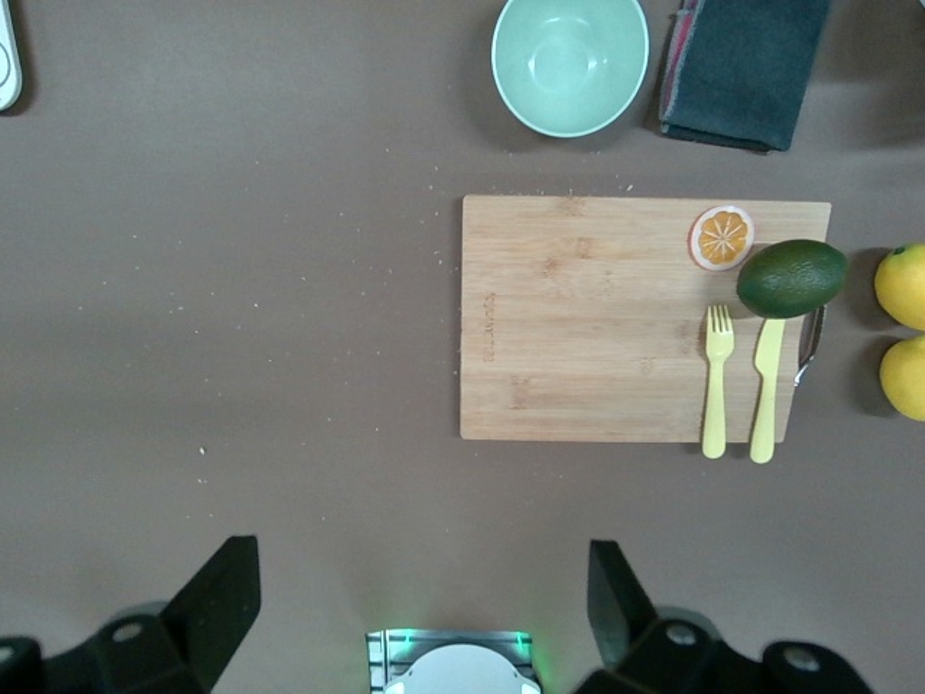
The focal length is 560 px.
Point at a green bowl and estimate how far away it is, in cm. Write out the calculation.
Location: (570, 58)
Edge pixels: (493, 68), (645, 68)
Size in pixels = 645 − 493 = 152 px
Actual size ≈ 11.7 cm
Depth = focal length × actual size / size in pixels = 560 × 11.7 / 152 = 43.1 cm
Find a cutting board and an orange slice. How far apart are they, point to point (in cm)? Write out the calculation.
Cutting board: at (586, 295), depth ≈ 51.7 cm
Orange slice: at (720, 242), depth ≈ 49.7 cm
Offset across the image ≈ 12.5 cm
Depth offset = 51.7 − 49.7 = 2.0 cm
Distance = √(offset across the image² + depth offset²) = √(12.5² + 2.0²) = 12.7 cm
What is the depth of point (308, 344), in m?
0.552
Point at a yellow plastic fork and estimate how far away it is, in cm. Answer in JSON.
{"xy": [720, 340], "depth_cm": 51.7}
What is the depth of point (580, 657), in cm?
66.4
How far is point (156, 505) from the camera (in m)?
0.609
